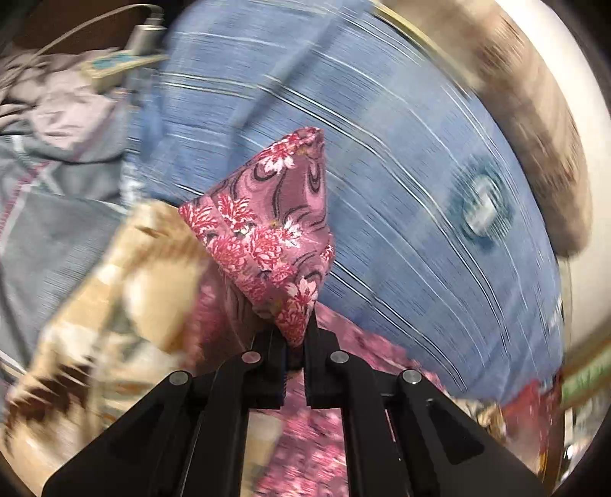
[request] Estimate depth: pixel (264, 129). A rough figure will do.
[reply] Around 25 centimetres.
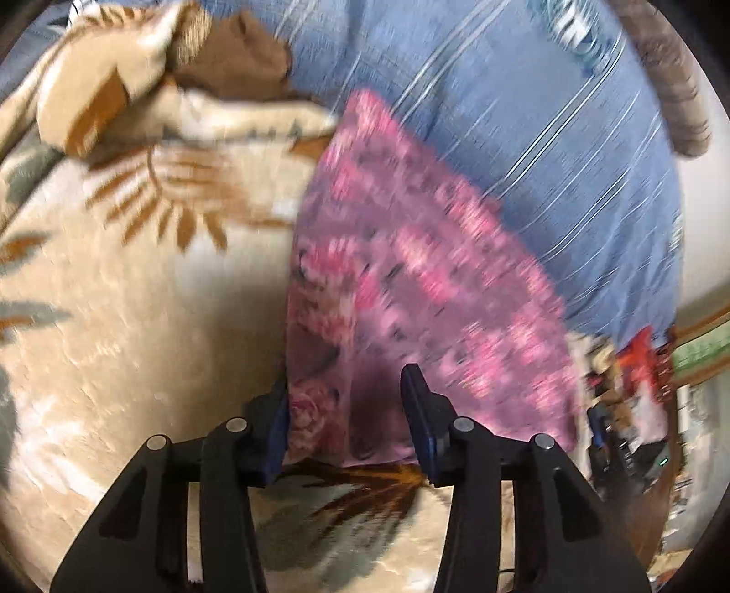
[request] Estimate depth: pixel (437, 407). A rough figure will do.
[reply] Around 9 centimetres.
